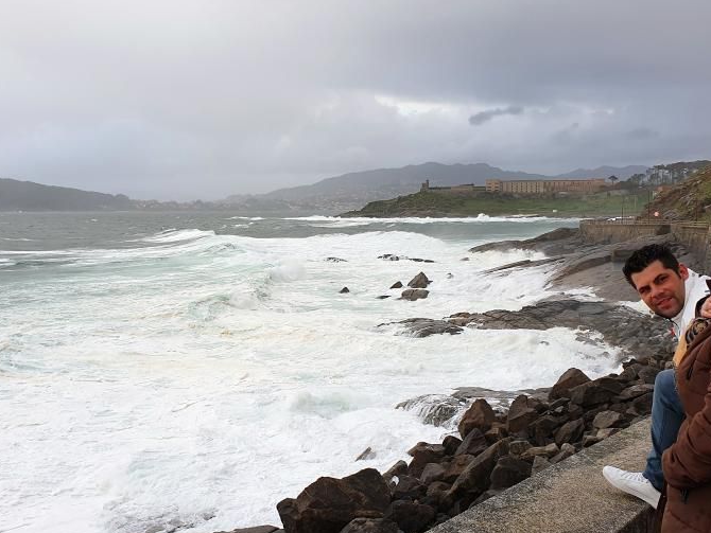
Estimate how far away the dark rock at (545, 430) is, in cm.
609.0
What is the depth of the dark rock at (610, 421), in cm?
566.0
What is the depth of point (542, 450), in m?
5.293
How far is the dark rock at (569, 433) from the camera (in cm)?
582.8
